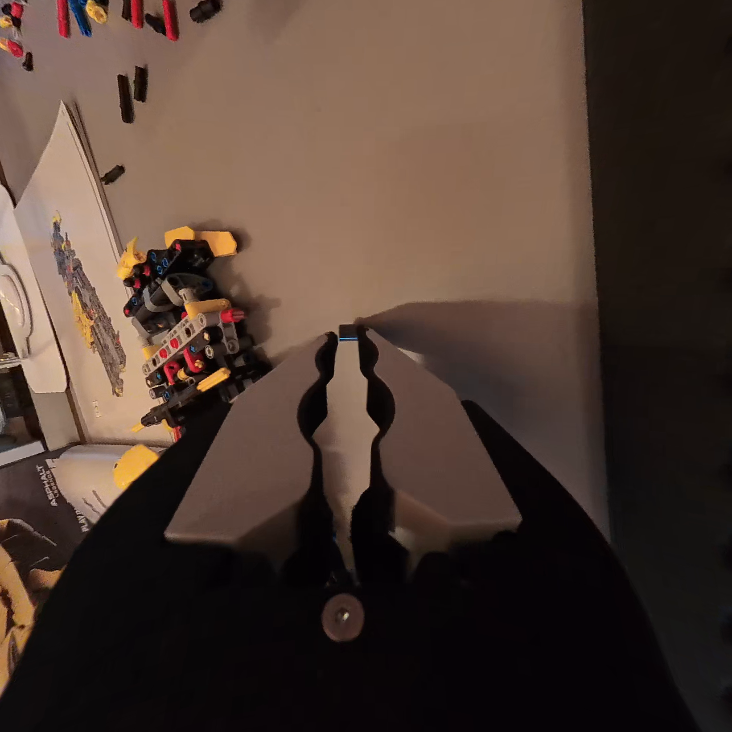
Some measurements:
[request] does the camera sit more than 9 centimetres from the spot at pixel column 240, row 119
Options: No | Yes
[reply] Yes
[request] Estimate the true distance between the spot at pixel column 240, row 119 and the spot at pixel column 431, row 504.
Options: 10 centimetres | 63 centimetres | 34 centimetres | 19 centimetres
[reply] 19 centimetres
[request] The spot at pixel column 603, row 303 or the spot at pixel column 130, row 184, which one's closer?
Options: the spot at pixel column 130, row 184 | the spot at pixel column 603, row 303
[reply] the spot at pixel column 603, row 303
[request] Between the spot at pixel column 449, row 655 and the spot at pixel column 302, row 413, which is at greater depth?
Options: the spot at pixel column 302, row 413 | the spot at pixel column 449, row 655
[reply] the spot at pixel column 302, row 413
[request] How far do you reckon the spot at pixel column 603, row 303 is from the spot at pixel column 449, row 655?
Options: 3 centimetres | 6 centimetres | 2 centimetres | 9 centimetres
[reply] 9 centimetres
